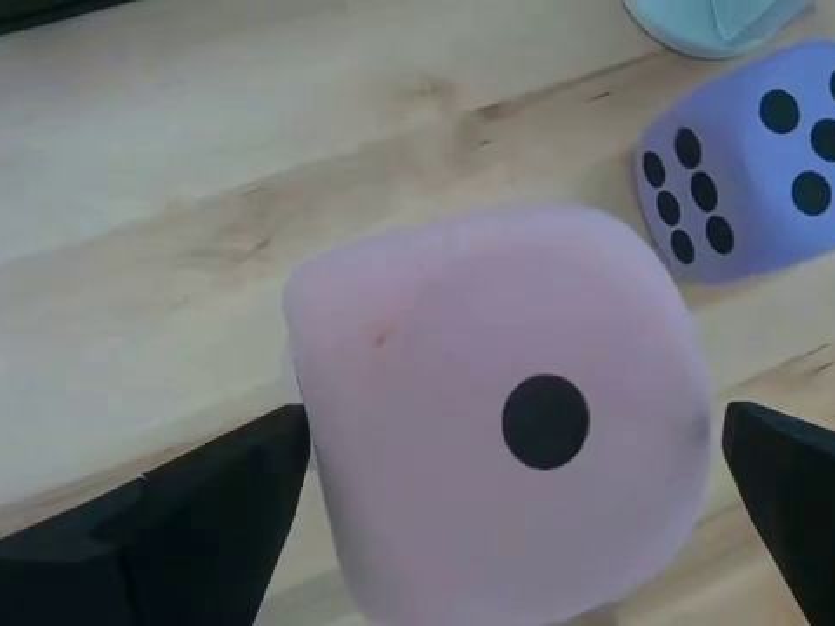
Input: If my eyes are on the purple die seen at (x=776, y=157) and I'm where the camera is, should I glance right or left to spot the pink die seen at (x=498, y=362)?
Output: Left
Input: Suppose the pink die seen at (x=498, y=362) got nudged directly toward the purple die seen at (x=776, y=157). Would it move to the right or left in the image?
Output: Right
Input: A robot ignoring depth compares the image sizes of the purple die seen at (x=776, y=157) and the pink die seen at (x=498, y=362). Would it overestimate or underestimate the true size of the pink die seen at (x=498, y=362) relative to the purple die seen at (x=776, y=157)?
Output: Overestimate
